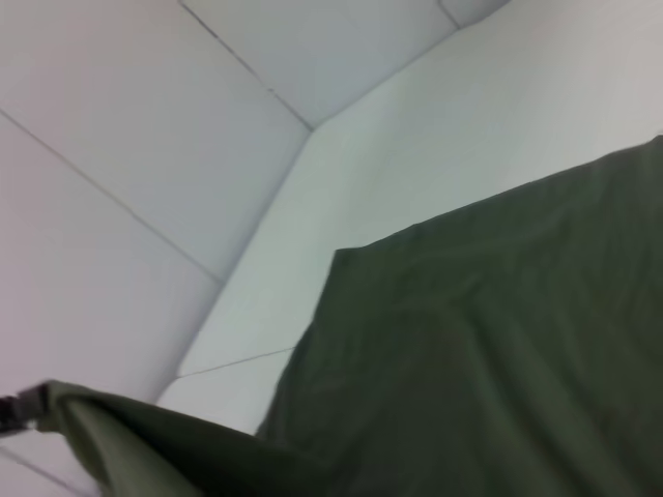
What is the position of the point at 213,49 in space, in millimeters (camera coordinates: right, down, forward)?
(-227, -372, 1163)

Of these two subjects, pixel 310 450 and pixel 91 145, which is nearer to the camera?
pixel 310 450

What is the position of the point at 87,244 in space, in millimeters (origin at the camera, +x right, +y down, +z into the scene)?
(-384, -10, 973)

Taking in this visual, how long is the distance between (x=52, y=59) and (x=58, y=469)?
0.61 meters

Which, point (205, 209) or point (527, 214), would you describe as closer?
point (527, 214)

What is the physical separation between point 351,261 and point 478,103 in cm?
25.6

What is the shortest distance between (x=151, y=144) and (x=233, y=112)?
0.587 feet

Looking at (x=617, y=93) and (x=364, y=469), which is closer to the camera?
(x=364, y=469)

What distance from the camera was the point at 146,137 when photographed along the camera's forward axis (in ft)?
3.50

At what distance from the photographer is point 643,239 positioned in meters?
0.44

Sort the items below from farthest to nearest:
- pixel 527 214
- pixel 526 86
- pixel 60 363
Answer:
pixel 60 363
pixel 526 86
pixel 527 214

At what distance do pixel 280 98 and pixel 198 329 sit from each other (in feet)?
1.59

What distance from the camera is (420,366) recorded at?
52.5cm

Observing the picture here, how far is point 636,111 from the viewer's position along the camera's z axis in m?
0.54

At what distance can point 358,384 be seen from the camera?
574mm

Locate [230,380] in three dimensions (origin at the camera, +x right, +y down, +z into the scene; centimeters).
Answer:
(-13.8, 16.7, 81.4)

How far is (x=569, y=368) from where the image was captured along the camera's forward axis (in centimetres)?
40.8

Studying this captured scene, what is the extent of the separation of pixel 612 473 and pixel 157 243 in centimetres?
84.4

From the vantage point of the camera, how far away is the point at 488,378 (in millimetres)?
456

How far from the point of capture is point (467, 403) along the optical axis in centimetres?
45.7

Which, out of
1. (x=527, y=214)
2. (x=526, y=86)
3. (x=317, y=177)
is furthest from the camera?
(x=317, y=177)

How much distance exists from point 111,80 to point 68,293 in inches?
14.16

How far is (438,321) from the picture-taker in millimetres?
546
